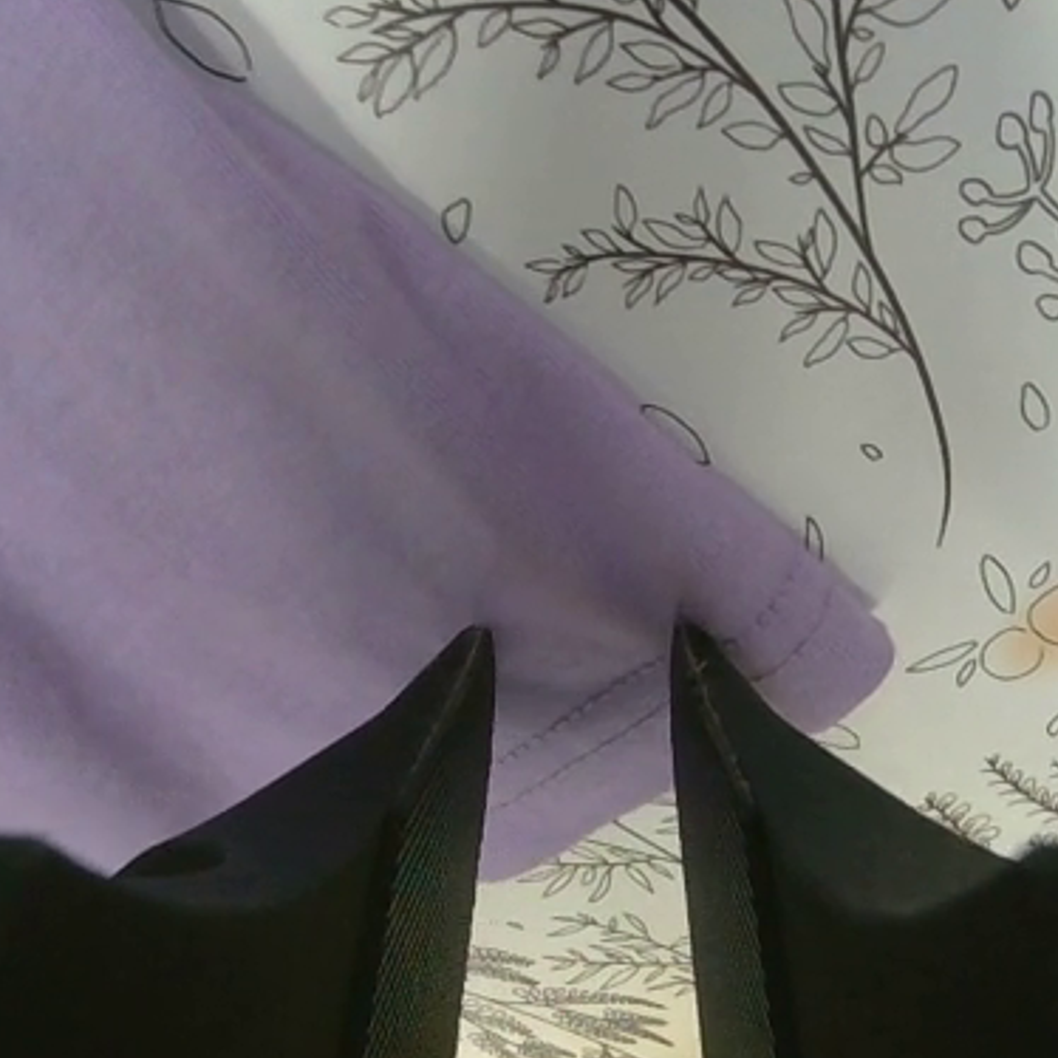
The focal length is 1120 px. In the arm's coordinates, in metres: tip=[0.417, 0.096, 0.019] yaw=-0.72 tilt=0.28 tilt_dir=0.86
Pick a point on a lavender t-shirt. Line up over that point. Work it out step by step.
Lavender t-shirt: pixel (120, 439)
Where the gripper would land: (579, 631)
Offset right in the picture ≈ -0.057 m
Offset up in the picture ≈ 0.030 m
Picture right, in the arm's axes = (cos(yaw), sin(yaw)) = (cos(-0.72), sin(-0.72)) = (0.752, -0.659)
Picture up, in the arm's axes = (-sin(yaw), cos(yaw)) = (0.659, 0.752)
Move = offset right · picture right + offset up · picture up = -0.057 · (0.752, -0.659) + 0.030 · (0.659, 0.752) = (-0.023, 0.060) m
Target = tip + move = (0.417, 0.096) + (-0.023, 0.060) = (0.394, 0.156) m
Distance to move = √((-0.023)² + 0.060²) = 0.064 m
Lined up before the move (within 0.02 m)? 0.064 ≥ 0.02, so no
